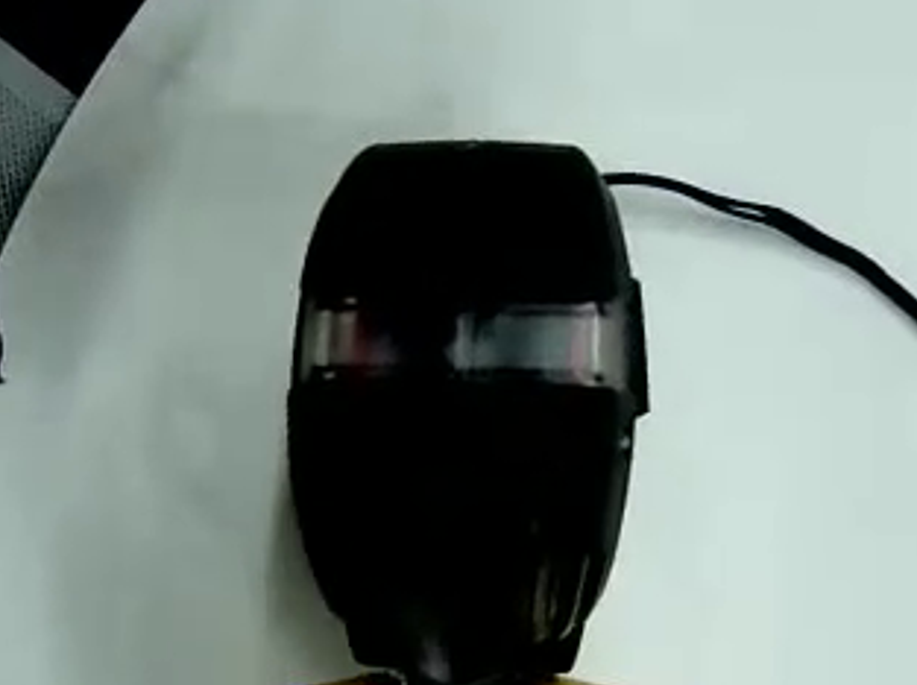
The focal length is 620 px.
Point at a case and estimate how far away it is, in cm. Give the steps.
Pixel: (461, 411)
Endpoints: (288, 417), (637, 417)
Apparent size = 637 - 288 = 349 px
Actual size ≈ 4.0 cm
Depth = focal length × actual size / apparent size = 620 × 4.0 / 349 = 7.1 cm
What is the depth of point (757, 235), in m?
0.168
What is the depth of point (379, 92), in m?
0.195
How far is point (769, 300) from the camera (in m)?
0.161
